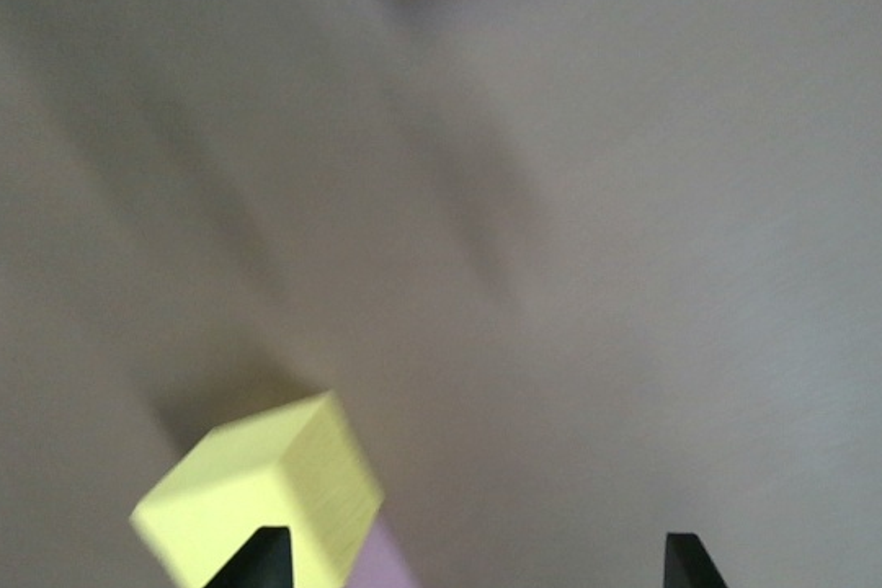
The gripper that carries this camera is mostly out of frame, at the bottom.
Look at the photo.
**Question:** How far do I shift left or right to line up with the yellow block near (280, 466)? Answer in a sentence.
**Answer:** Measured sideways from the fingers, the position of the yellow block near (280, 466) is 80 mm left.

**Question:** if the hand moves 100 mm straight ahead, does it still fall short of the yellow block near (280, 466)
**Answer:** No.

